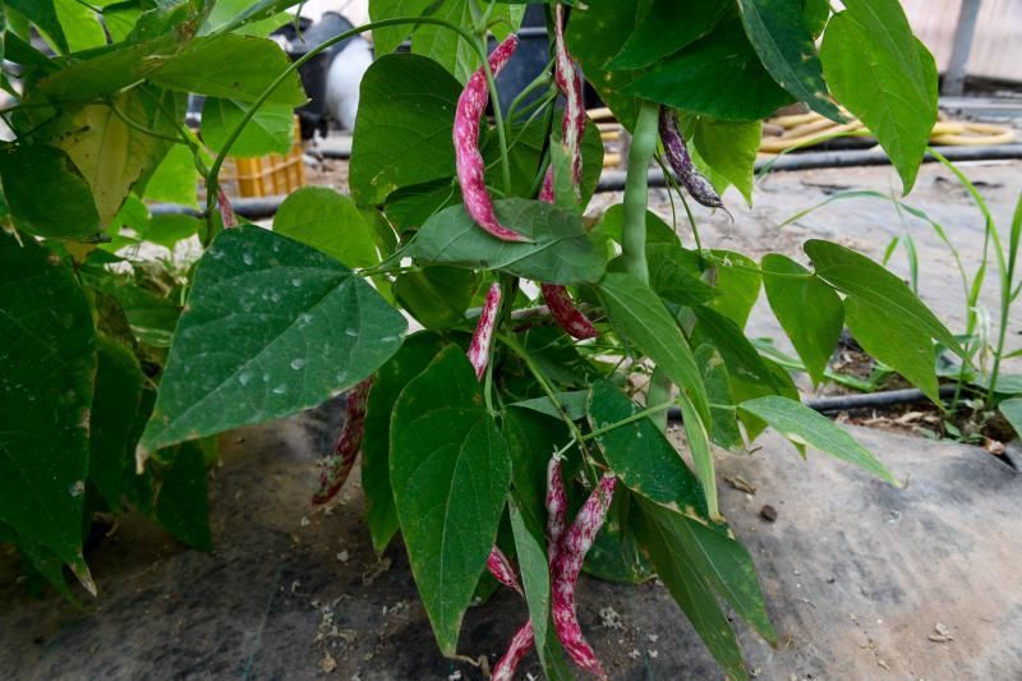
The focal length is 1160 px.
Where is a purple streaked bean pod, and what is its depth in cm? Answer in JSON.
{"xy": [472, 145], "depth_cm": 62.0}
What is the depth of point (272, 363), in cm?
54.1
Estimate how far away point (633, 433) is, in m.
0.661
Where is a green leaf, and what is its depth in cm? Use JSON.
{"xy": [447, 487], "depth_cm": 62.3}
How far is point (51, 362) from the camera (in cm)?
64.6
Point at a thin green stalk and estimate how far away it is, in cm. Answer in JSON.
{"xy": [326, 45], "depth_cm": 66.4}
